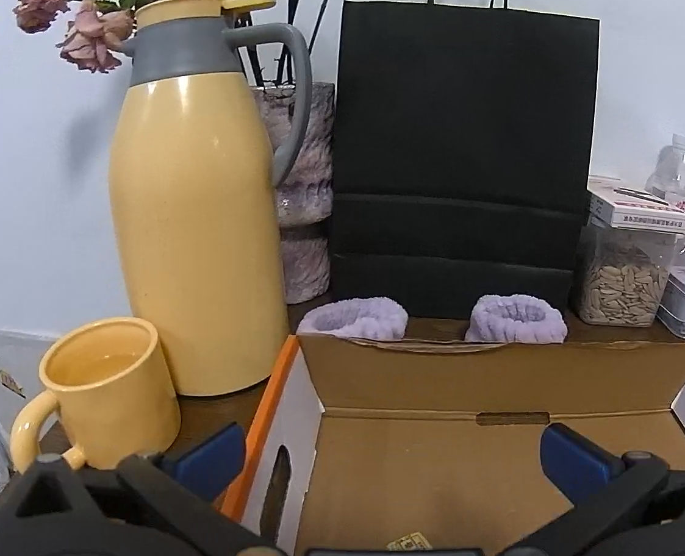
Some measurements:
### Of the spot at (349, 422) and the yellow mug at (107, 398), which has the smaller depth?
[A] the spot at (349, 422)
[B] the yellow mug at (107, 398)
B

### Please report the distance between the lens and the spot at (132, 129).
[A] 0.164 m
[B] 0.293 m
B

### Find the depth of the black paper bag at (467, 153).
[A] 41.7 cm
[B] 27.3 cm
A

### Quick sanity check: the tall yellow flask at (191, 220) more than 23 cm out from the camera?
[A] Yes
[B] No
A

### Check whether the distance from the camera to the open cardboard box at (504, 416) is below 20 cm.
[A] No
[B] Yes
A

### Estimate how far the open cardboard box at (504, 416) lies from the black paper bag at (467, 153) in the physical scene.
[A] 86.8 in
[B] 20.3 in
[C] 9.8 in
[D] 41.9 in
C

